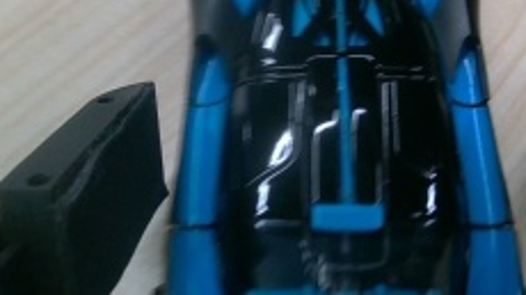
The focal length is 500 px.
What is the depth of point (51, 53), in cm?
13.3
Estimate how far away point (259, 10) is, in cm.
9.1
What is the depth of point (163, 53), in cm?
13.4
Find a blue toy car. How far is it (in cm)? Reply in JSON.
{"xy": [344, 252], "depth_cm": 7.9}
